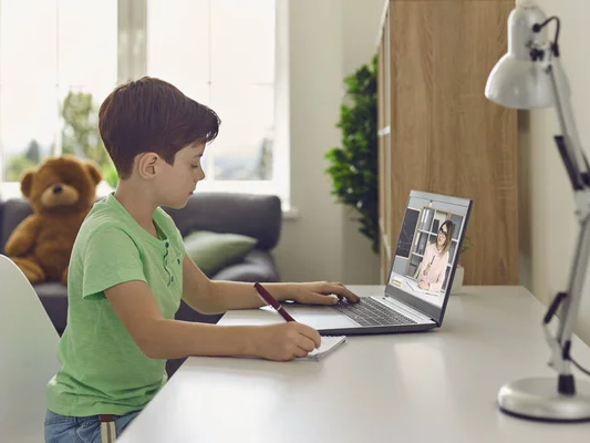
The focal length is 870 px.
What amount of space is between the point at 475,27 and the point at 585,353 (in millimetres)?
1254

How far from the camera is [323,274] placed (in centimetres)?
432

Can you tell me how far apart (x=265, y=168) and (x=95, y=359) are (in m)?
2.97

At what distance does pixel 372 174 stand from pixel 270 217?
0.54 m

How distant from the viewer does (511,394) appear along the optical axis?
1048 millimetres

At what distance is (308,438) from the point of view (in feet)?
3.18

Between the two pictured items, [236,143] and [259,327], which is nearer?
[259,327]

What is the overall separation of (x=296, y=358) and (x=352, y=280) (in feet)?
9.69

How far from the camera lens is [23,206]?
399cm

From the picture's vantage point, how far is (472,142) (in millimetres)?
2385

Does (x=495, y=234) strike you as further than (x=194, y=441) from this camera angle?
Yes

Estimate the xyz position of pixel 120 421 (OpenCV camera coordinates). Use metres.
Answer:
(-0.30, 0.35, 1.52)

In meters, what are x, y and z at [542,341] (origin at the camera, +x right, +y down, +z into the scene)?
(0.42, 0.20, 1.46)

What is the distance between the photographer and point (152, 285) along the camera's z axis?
1.55m

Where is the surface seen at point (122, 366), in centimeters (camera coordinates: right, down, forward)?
(-31, 26, 154)

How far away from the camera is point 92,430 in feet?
4.97

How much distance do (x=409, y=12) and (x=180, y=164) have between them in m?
1.06

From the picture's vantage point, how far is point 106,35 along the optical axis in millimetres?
4426

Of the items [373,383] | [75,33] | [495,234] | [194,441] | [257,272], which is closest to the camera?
[194,441]

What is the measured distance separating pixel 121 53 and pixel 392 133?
238 cm

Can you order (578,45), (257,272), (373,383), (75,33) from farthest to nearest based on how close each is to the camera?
(75,33) > (257,272) > (578,45) > (373,383)

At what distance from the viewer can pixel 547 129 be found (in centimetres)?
208

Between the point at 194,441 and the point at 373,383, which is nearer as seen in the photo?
the point at 194,441
